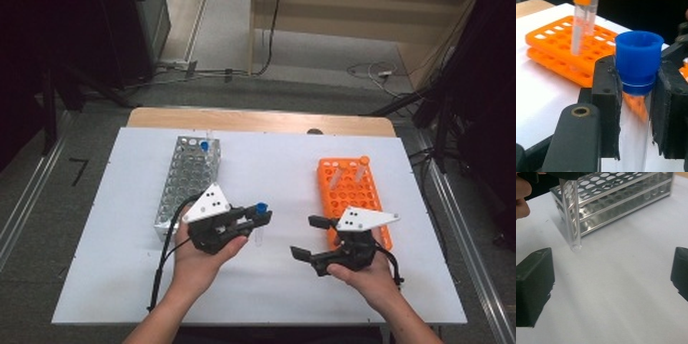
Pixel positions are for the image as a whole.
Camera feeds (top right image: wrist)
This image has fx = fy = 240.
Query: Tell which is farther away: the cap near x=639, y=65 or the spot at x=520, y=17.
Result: The spot at x=520, y=17.
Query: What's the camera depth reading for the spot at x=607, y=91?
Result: 3.3 inches.
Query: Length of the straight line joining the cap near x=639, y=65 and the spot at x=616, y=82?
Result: 0.5 inches.
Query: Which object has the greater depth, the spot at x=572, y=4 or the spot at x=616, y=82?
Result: The spot at x=572, y=4.
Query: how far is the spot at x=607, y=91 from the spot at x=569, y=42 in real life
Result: 11.5 inches.
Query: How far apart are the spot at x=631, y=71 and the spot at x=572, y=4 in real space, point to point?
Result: 56.1 inches.
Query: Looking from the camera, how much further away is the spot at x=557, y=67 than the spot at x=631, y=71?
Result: 10.0 inches.
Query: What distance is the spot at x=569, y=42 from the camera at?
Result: 14.3 inches.
